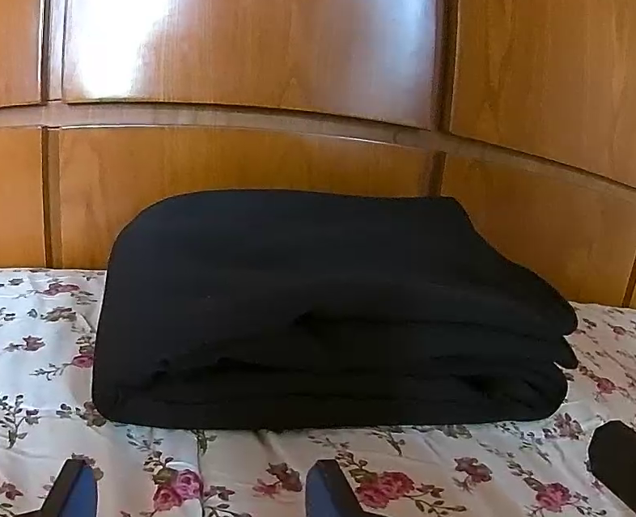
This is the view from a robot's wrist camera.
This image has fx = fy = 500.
Please report the distance between the lens and the point at (553, 496). Answer in centimeters. Answer in a sentence. In this image, the depth of the point at (553, 496) is roughly 21.0cm.
distance from camera to the point at (66, 413) (centimeters)? Answer in a sentence. The estimated depth of the point at (66, 413) from the camera is 21.3cm.
What's the z-distance of the point at (579, 184) from the camera (centimeters)? Answer in a sentence. In this image, the depth of the point at (579, 184) is roughly 56.0cm.
What distance is there between the point at (36, 95) and the point at (230, 493) (centimeters)? Tell me briefly. Straight-line distance, the point at (36, 95) to the point at (230, 493): 39.7cm.
